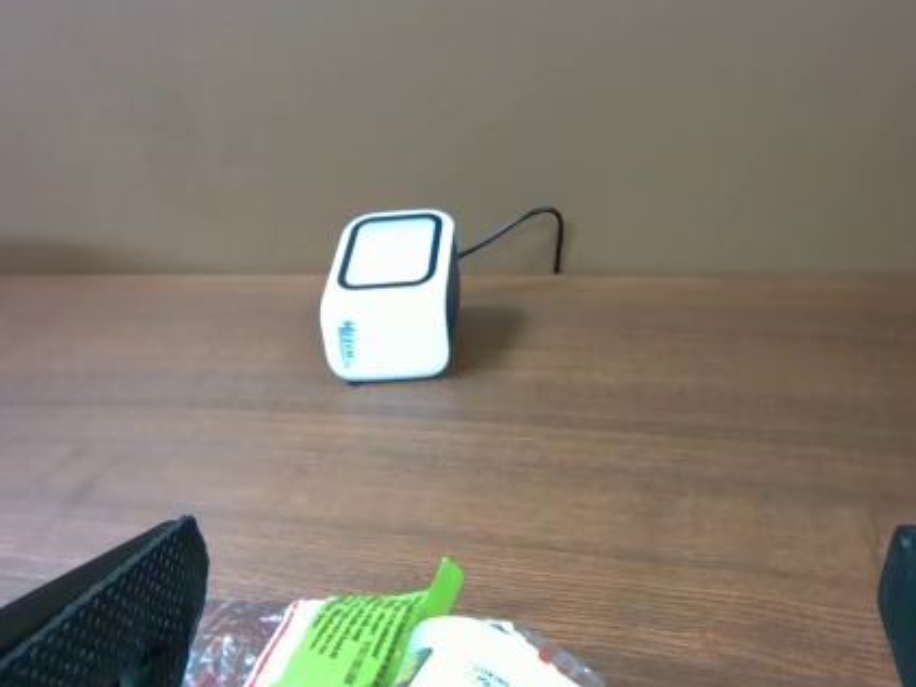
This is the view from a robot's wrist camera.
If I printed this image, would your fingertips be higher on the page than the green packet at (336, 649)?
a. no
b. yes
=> b
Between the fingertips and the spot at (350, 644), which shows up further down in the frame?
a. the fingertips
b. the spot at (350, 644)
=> b
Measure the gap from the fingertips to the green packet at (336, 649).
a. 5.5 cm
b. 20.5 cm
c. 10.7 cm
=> b
